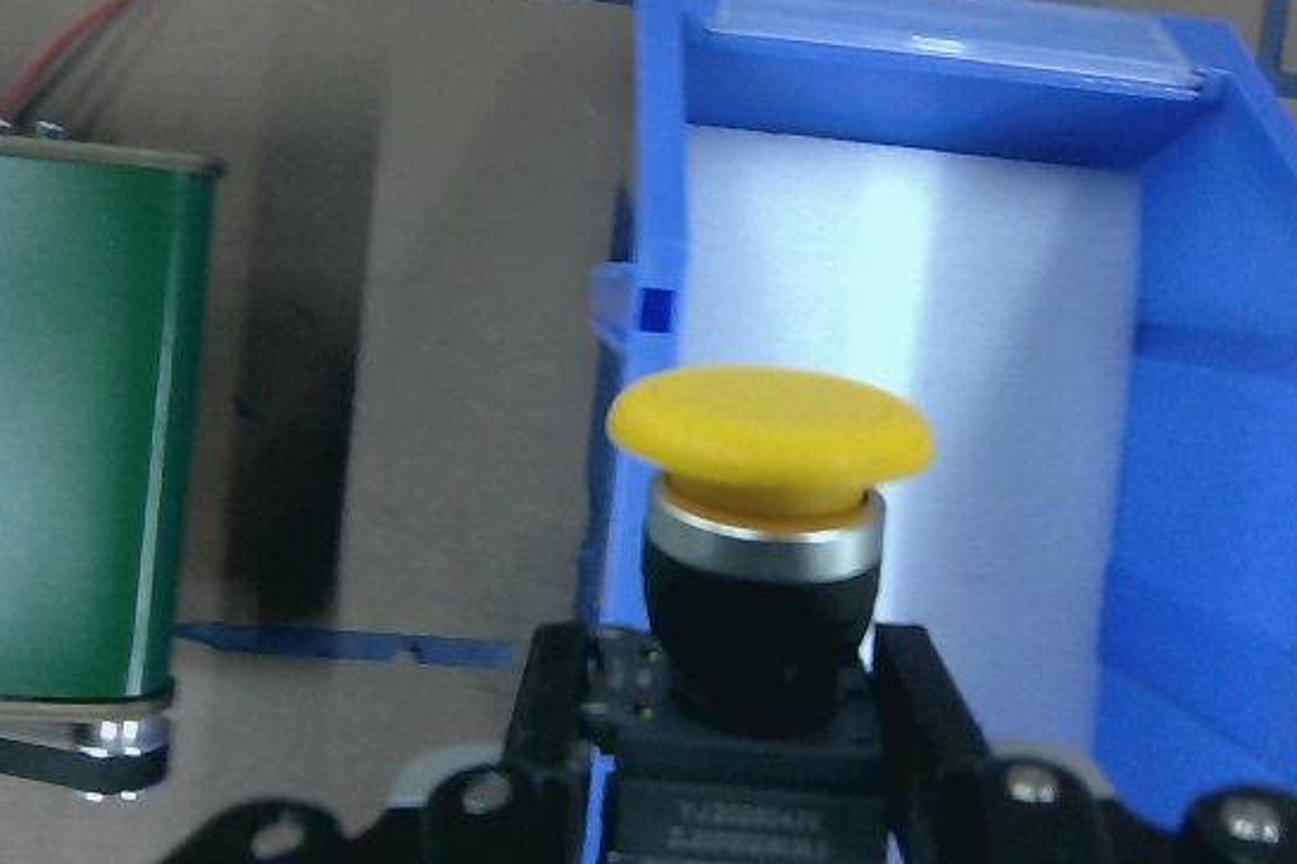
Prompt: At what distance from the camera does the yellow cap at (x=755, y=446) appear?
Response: 13.6 centimeters

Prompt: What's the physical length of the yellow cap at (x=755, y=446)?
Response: 4.0 centimeters

